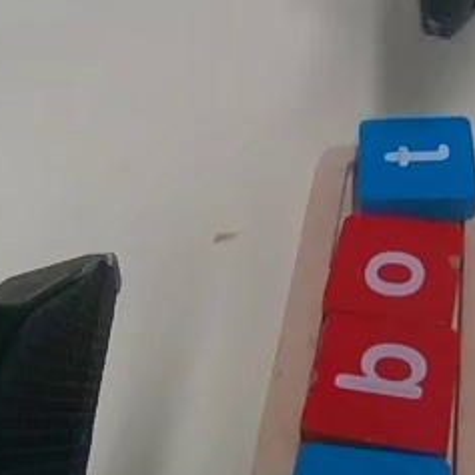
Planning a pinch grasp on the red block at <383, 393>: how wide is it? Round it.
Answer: 3 centimeters
